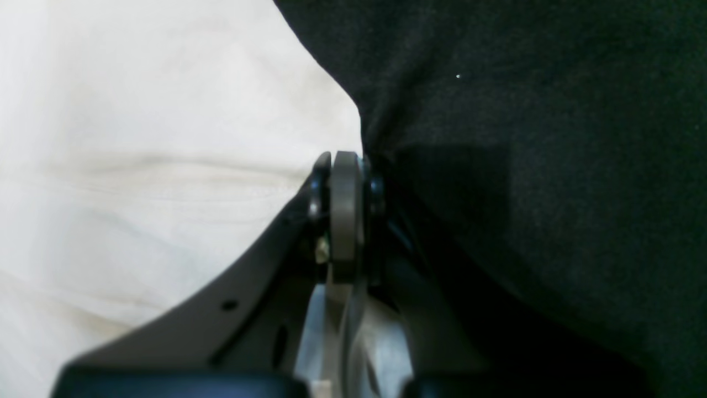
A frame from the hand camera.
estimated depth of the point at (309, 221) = 9 cm
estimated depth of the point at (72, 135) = 14 cm
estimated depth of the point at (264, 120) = 12 cm
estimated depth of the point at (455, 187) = 12 cm
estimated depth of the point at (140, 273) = 14 cm
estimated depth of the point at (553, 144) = 11 cm
